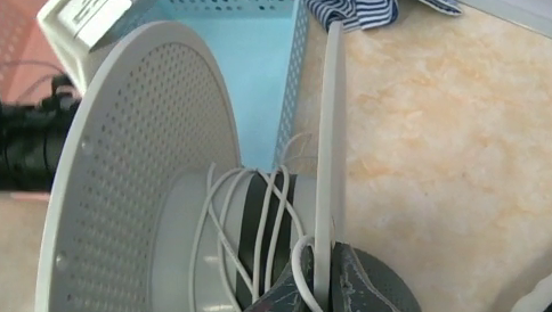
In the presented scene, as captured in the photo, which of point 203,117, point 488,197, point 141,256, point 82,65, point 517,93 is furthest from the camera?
point 517,93

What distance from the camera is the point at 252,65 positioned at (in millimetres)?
646

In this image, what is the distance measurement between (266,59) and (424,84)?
0.203m

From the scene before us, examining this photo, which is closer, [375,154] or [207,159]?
[207,159]

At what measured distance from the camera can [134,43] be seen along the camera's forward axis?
0.164m

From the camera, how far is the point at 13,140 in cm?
29.9

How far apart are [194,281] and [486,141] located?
445mm

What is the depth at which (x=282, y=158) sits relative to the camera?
0.564 metres

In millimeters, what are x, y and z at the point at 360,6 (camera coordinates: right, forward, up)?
(108, 622, 188)

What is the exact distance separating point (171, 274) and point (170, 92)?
6.6 cm

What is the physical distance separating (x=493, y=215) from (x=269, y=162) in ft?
0.850

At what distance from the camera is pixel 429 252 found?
0.501 meters

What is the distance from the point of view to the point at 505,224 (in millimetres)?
491

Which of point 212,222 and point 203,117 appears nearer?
point 212,222

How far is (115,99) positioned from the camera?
15.5 centimetres

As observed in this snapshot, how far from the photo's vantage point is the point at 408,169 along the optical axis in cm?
54.3

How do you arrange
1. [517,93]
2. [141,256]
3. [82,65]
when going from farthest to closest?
[517,93]
[82,65]
[141,256]

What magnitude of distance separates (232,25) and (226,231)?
533 mm

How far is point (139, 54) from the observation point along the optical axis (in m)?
0.168

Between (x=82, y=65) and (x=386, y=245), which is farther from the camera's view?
(x=386, y=245)

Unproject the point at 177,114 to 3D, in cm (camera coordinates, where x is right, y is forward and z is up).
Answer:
(-3.7, 19.4, 1.5)

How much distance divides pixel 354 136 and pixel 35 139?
0.359 meters

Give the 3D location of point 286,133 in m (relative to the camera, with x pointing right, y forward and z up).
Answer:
(0.014, 0.567, 0.025)
